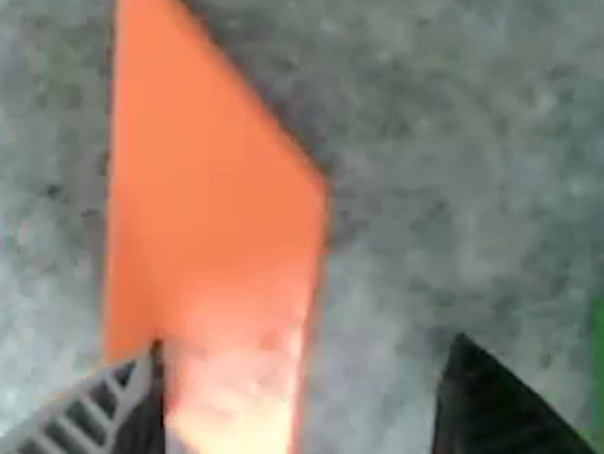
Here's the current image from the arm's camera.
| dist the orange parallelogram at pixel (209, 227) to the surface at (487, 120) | 3.5 cm |
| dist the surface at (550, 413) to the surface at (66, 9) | 7.0 cm |
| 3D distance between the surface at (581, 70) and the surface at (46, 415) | 7.1 cm |
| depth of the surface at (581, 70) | 11.3 cm |
